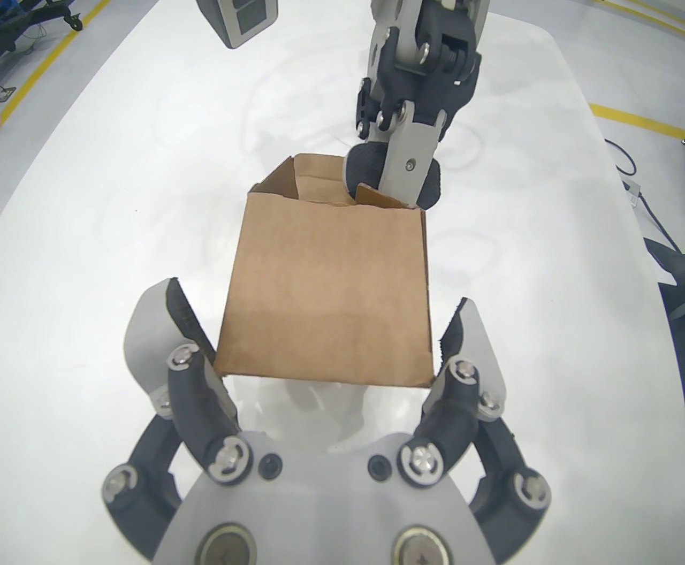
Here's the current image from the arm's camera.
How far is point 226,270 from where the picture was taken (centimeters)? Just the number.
19.0

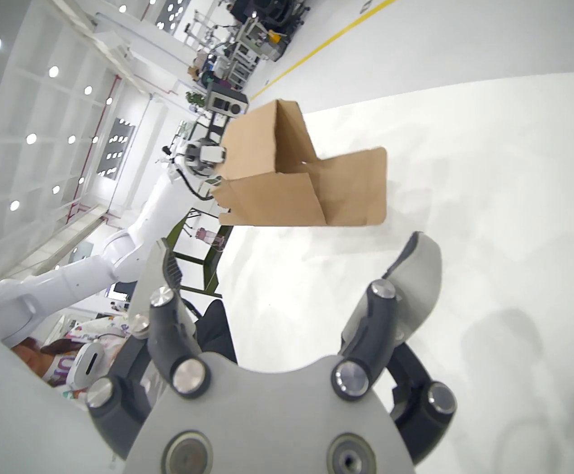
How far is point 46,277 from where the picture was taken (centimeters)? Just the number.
43.3

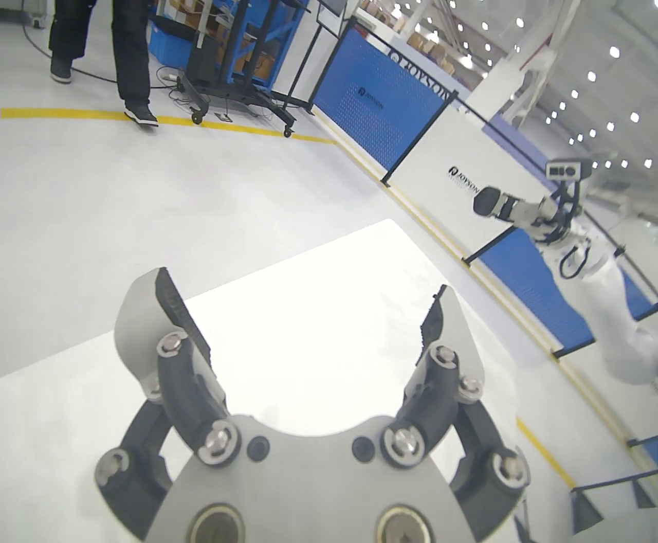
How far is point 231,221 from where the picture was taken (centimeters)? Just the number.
133.3

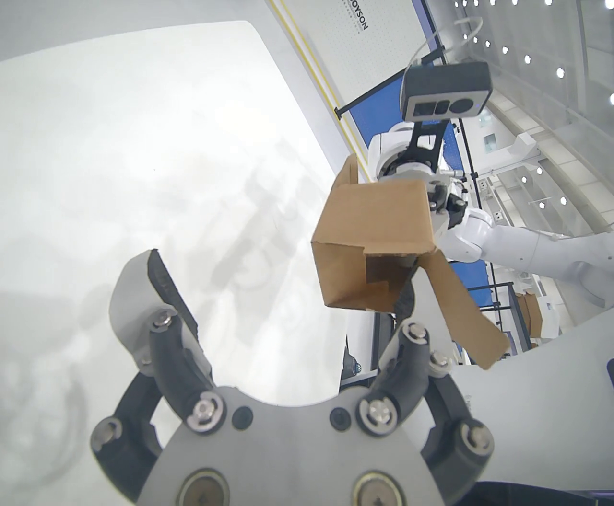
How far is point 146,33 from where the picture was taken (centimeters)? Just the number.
25.2

